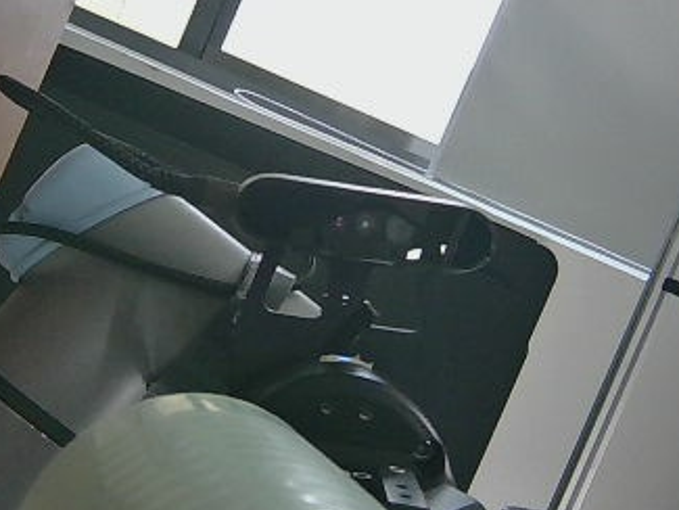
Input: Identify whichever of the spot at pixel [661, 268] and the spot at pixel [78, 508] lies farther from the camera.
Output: The spot at pixel [661, 268]
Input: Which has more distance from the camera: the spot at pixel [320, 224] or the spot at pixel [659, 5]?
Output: The spot at pixel [659, 5]
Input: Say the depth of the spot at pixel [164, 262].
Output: 0.41 m
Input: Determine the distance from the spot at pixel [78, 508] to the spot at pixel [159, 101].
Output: 1.99 m
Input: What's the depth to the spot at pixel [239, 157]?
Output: 2.17 m
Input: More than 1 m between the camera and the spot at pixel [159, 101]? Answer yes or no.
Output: Yes
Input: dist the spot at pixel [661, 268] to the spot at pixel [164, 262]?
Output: 1.16 m
